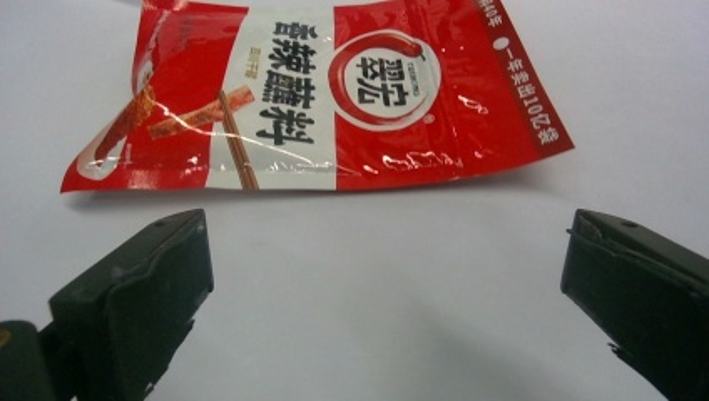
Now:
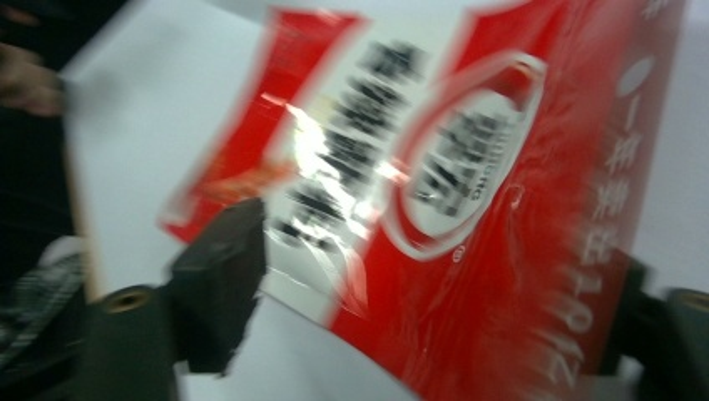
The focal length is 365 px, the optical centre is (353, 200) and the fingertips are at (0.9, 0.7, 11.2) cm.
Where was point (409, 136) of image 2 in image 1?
[335, 72]
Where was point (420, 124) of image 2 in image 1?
[339, 65]
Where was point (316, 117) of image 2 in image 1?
[252, 65]
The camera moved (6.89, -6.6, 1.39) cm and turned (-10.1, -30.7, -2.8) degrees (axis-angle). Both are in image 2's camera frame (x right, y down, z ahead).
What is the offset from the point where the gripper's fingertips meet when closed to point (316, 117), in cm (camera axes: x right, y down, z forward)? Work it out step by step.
In image 1: (252, 65)
Lens distortion: small
With the camera's turn undone = (252, 65) rotated by (10.1, 30.7, 2.8) degrees = (462, -16)
Parallax in x = 462 - 316 = 146 px
Pixels from centre = 462 - 353 = 109 px
Depth = (focal length · move right - pixels from centre · move ahead) / parallax = (365 · 6.89 - 109 · 1.39) / 146 = (2514.85 - 151.51) / 146 = 2363.34 / 146 = 16.2 cm
Right of the camera = (x - centre x) · depth / focal length = (316 - 353) · 16.2 / 365 = -1.6 cm
Down from the camera = (y - centre y) · depth / focal length = (117 - 200) · 16.2 / 365 = -3.7 cm
Offset = (right, down, depth) - fingertips = (-1.6, -3.7, 16.2) - (0.9, 0.7, 11.2) = (-2.5, -4.4, 5.0) cm
Is that point where the fingertips would close? no
